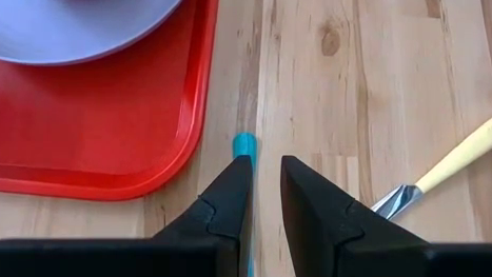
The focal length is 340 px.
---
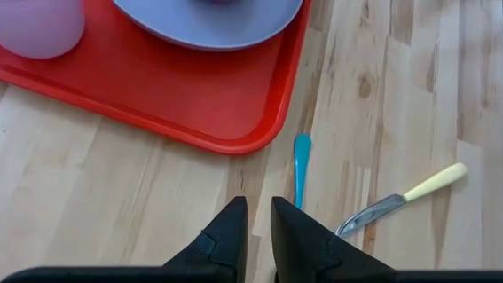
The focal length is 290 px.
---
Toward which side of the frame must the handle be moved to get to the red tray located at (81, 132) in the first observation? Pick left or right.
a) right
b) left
b
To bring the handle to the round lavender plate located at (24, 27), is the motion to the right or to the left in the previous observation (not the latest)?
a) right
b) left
b
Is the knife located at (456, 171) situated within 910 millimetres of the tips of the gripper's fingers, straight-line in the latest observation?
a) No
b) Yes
b
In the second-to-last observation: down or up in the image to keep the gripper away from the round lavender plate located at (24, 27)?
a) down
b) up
a
